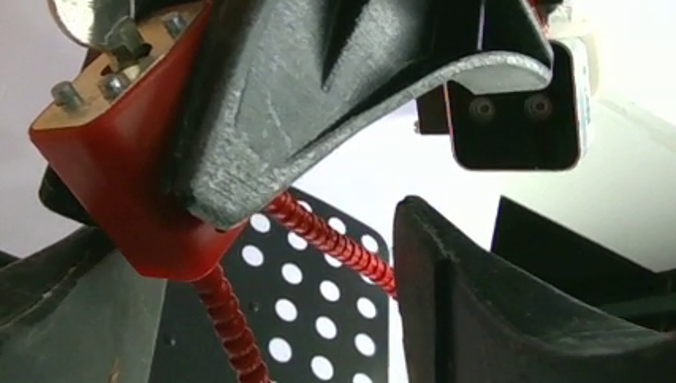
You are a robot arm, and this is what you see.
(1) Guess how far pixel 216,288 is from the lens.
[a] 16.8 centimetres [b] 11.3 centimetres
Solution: [b] 11.3 centimetres
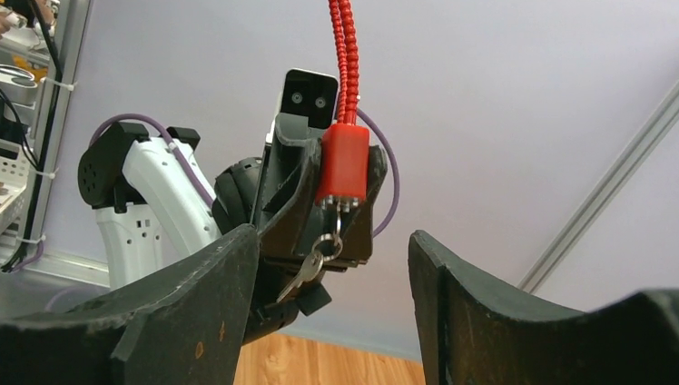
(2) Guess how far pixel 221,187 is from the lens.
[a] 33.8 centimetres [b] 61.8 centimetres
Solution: [a] 33.8 centimetres
